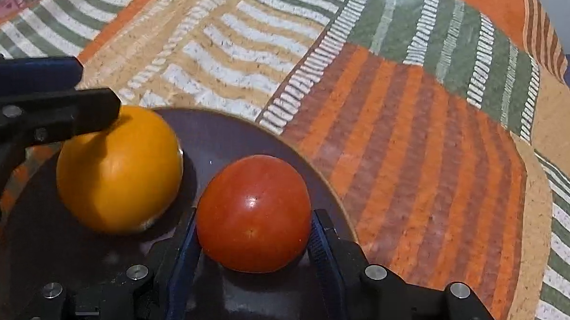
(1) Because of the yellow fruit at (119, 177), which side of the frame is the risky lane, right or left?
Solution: left
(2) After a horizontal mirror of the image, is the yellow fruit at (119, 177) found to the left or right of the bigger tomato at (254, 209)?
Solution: right
